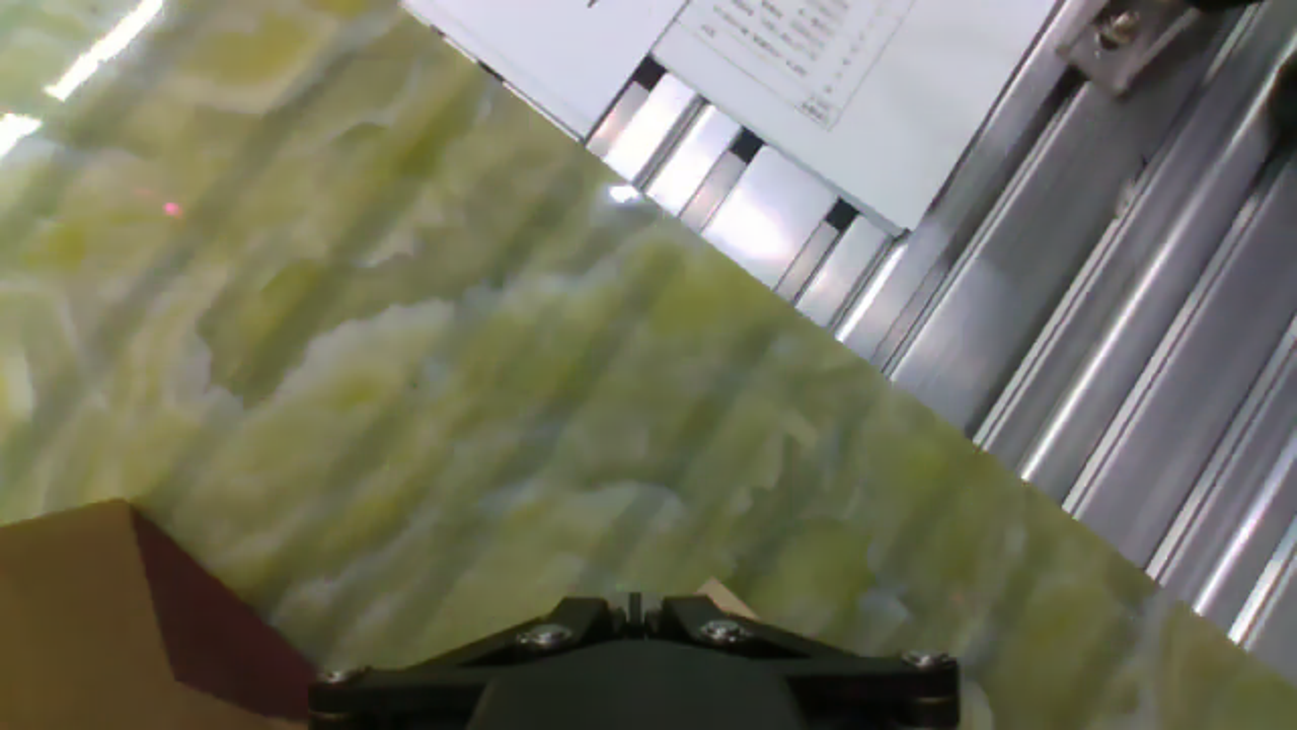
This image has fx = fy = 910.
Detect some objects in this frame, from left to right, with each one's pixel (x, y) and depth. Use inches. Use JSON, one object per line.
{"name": "brown cardboard box", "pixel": [106, 623], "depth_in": 8.6}
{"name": "small beige object", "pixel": [716, 591], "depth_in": 11.8}
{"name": "white printed paper", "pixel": [882, 100], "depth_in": 12.5}

